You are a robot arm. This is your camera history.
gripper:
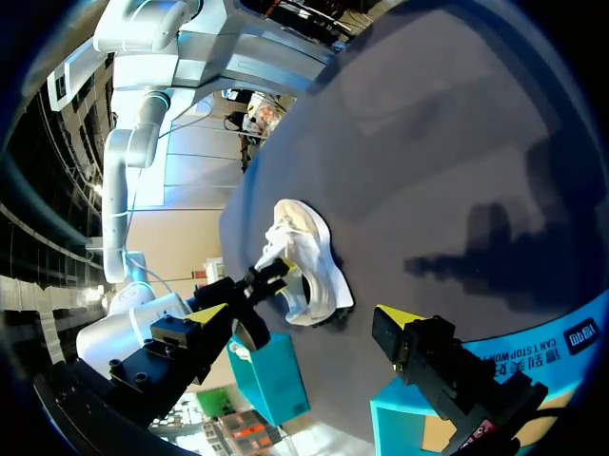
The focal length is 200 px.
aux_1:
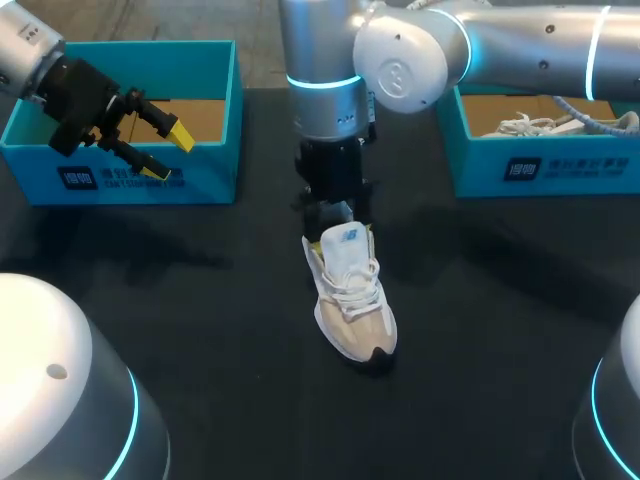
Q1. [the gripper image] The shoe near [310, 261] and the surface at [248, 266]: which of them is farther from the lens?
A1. surface at [248, 266]

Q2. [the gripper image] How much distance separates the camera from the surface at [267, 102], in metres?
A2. 2.01

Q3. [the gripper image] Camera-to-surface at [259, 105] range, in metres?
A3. 2.03

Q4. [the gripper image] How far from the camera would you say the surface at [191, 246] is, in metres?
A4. 2.09

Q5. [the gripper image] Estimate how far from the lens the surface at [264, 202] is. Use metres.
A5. 0.65

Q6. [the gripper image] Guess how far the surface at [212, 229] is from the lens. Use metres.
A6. 2.27

